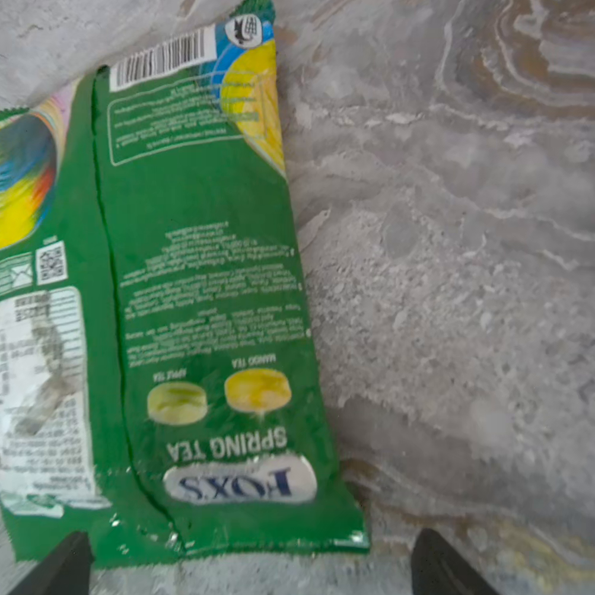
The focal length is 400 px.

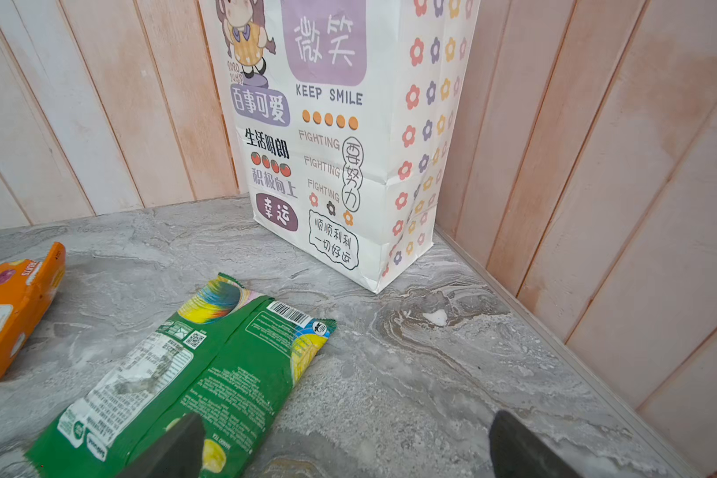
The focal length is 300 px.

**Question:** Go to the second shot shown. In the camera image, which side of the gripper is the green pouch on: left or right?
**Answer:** left

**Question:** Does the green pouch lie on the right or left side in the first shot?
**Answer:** left

